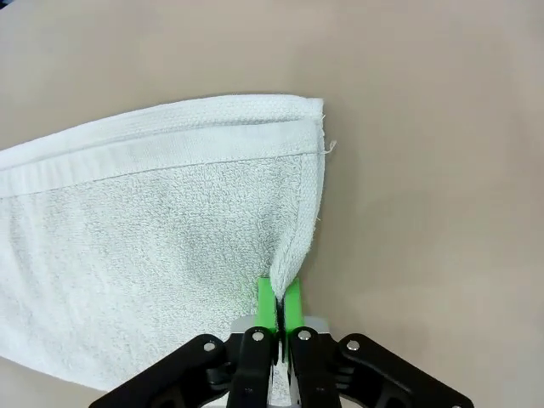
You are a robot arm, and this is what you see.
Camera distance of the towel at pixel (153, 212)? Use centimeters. Close to 14.1 cm.
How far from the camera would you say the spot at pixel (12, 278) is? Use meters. Roughly 0.168 m.
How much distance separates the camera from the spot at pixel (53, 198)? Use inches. The depth is 6.0 in.
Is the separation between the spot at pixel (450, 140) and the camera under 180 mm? yes
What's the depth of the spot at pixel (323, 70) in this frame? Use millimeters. About 132 mm from the camera.
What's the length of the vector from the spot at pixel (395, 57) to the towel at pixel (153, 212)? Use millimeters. About 139 mm, straight-line.
